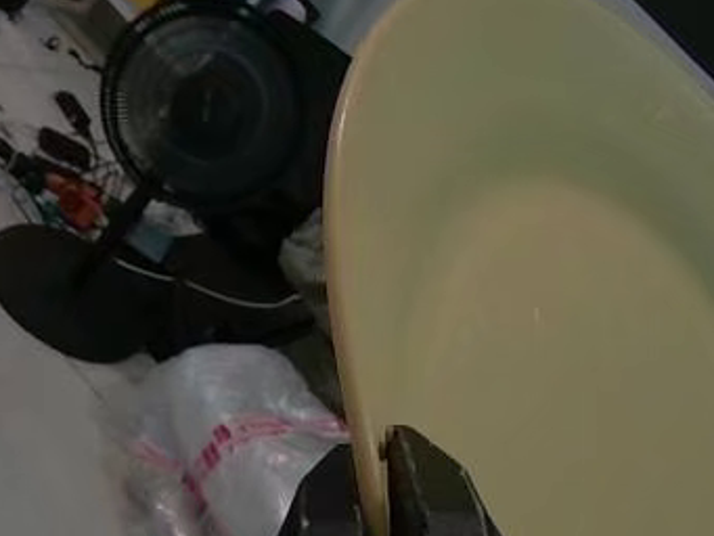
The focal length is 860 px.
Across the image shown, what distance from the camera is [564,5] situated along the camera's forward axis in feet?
0.566

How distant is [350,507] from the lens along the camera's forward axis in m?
0.084

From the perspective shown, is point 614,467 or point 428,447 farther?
point 614,467

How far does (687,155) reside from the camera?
19.6 cm

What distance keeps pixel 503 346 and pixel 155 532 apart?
109.5cm

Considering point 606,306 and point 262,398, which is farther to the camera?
point 262,398

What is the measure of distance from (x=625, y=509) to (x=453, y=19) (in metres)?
0.092

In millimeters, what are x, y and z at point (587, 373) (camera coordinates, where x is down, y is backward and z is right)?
(20, -162, 43)

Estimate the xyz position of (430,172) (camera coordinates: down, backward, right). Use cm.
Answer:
(-1.5, -13.9, 1.1)

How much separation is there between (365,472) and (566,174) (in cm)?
10.6

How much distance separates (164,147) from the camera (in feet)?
4.140

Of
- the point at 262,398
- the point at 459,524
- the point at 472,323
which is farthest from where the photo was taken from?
the point at 262,398

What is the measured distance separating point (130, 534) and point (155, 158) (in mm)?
550

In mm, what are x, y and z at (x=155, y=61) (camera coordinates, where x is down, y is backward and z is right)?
(-294, -1236, -291)

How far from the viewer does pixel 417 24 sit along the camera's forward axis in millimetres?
136

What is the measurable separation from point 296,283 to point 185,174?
242 millimetres

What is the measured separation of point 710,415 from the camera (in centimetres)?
18.9

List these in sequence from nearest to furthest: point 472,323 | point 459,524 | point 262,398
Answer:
point 459,524
point 472,323
point 262,398

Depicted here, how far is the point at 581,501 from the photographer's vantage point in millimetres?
147

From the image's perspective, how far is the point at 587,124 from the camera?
182mm

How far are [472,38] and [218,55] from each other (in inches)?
44.90

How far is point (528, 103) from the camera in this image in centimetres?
16.9
